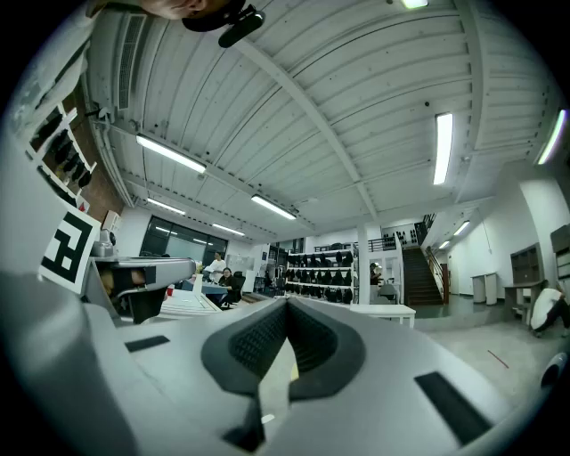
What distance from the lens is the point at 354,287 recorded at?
9.122 ft

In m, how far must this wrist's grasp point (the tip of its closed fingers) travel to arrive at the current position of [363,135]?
2.226

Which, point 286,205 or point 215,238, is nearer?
point 286,205

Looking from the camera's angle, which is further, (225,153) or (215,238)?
(215,238)

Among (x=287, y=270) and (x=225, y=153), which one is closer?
(x=225, y=153)

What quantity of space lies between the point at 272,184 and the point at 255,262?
4.549 m

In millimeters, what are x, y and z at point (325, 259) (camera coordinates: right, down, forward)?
(1009, 728, 3439)

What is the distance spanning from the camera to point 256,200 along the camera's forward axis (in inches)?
105.12

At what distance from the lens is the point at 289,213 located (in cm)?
310.9

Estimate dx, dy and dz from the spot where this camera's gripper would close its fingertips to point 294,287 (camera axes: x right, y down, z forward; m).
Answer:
(0.216, 1.561, 3.666)

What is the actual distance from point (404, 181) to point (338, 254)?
2.154 m

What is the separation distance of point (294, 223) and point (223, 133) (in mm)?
3372

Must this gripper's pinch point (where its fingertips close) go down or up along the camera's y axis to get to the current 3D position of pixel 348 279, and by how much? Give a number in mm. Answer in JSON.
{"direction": "down", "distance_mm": 1017}

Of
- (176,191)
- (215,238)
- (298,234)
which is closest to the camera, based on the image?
(176,191)

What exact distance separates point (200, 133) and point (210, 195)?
75.77 inches

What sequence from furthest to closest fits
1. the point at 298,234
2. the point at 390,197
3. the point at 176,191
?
1. the point at 298,234
2. the point at 176,191
3. the point at 390,197

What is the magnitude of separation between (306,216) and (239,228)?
102.62 inches

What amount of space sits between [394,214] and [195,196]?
543.9 centimetres

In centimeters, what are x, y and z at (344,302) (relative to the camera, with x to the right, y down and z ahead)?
(130.5, 161.2, 275.3)

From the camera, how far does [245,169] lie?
7.854 feet

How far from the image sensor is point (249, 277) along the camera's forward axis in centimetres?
606.4

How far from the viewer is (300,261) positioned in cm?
395.6

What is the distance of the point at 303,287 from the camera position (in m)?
3.557

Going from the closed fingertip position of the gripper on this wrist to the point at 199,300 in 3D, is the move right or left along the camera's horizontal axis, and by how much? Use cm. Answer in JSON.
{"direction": "left", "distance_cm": 94.4}

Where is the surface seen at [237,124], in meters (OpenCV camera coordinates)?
(-0.694, -1.503, 1.521)

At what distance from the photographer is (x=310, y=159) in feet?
6.759

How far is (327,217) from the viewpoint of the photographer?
394.3 cm
